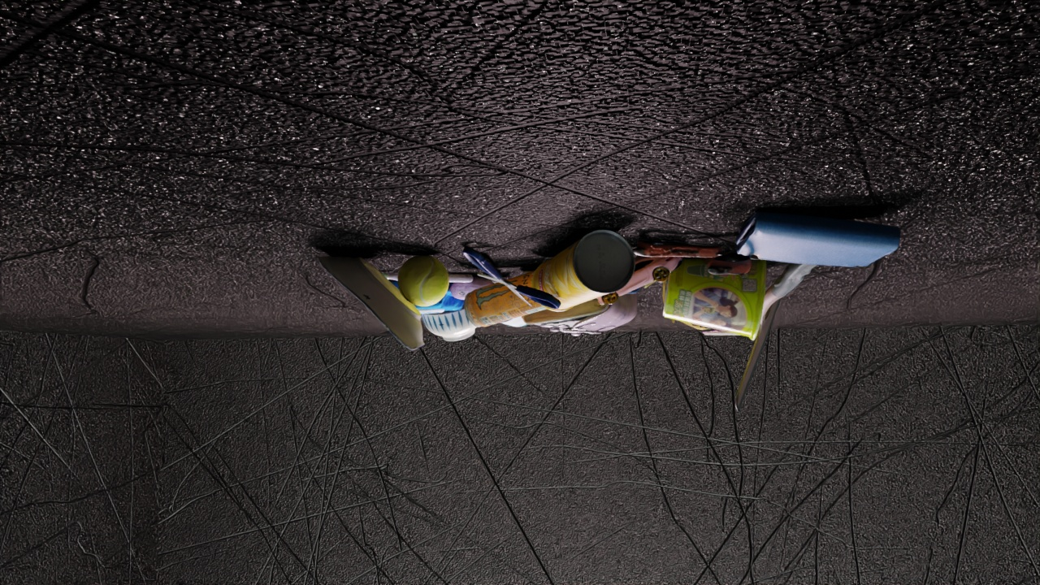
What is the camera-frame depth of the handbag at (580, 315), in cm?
118.1
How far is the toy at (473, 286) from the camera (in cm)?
118.5
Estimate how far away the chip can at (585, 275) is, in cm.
88.7
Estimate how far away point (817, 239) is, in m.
0.72
